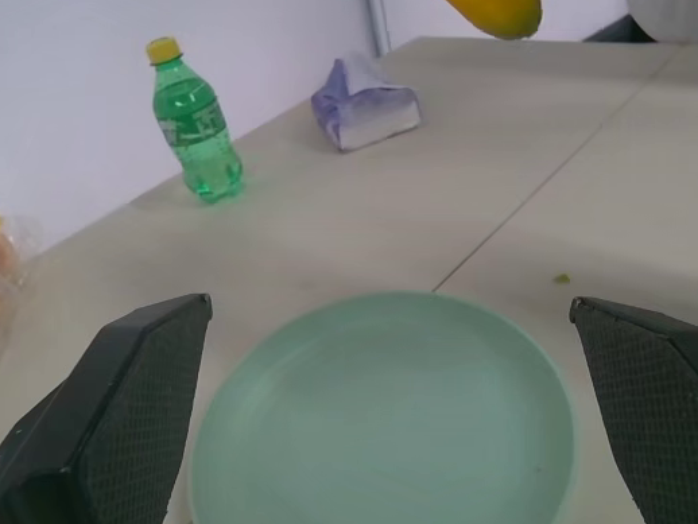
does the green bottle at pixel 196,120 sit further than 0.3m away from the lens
yes
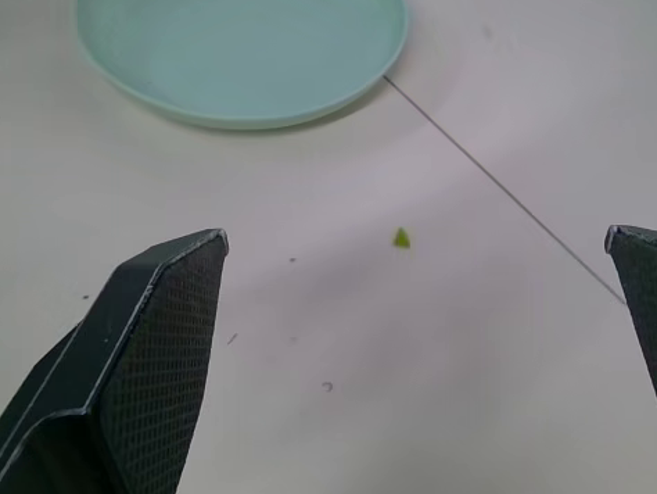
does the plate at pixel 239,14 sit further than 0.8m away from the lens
no
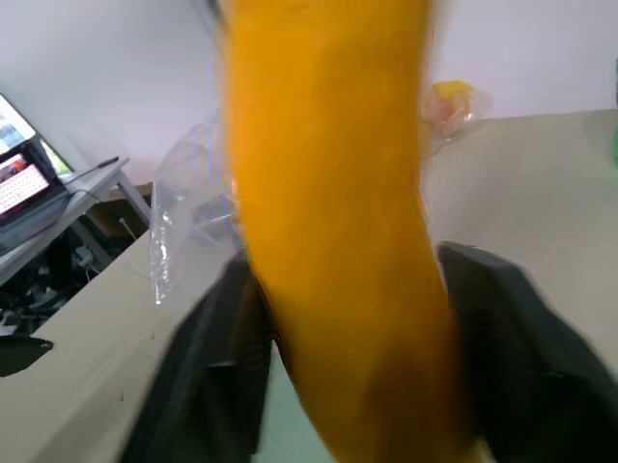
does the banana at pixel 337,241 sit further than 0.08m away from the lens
no
